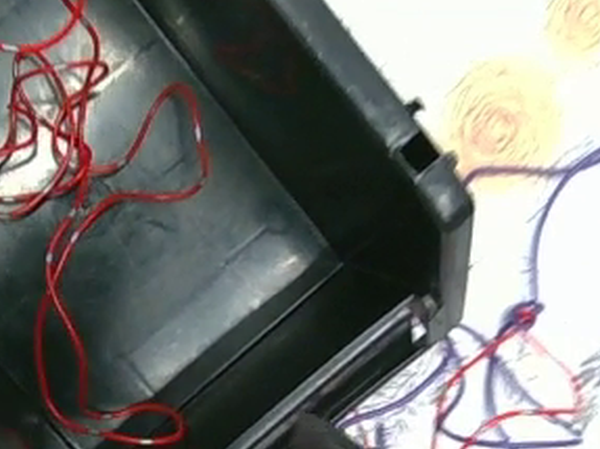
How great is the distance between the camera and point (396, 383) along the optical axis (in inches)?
10.45

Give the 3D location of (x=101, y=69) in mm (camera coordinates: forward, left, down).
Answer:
(233, 56, -44)

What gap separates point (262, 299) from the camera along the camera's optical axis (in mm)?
248

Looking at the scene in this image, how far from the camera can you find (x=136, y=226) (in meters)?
0.237

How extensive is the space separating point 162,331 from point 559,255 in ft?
0.428

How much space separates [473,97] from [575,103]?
0.034 m

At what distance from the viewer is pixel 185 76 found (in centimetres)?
24.0

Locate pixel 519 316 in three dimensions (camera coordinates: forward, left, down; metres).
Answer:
(0.277, -0.069, 0.030)

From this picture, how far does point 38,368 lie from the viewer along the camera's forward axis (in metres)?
0.226

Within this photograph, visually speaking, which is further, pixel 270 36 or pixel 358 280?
pixel 358 280

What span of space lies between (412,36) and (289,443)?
130mm

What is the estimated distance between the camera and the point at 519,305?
0.277 m

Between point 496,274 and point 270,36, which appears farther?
point 496,274

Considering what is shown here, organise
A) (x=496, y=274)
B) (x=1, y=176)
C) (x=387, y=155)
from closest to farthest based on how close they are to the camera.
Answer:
(x=387, y=155)
(x=1, y=176)
(x=496, y=274)

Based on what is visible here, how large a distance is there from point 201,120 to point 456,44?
0.083m

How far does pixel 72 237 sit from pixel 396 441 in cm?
12.1

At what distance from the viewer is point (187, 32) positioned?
0.222 m

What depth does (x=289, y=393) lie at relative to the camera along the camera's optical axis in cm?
21.0

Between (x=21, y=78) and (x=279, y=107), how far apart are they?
7.5cm

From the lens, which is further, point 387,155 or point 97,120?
point 97,120

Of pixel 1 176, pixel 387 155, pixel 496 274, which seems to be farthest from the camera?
pixel 496 274

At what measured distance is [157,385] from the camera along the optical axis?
9.37 inches

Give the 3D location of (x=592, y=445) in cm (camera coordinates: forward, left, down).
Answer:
(28.7, -9.7, 7.4)
